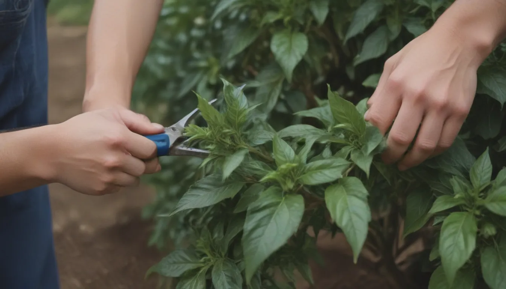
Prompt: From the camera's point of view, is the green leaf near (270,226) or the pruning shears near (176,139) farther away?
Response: It would be the pruning shears.

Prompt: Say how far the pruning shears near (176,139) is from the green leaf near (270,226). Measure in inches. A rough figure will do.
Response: 8 inches

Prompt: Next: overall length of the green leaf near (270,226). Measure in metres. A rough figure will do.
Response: My estimate is 0.09 metres.

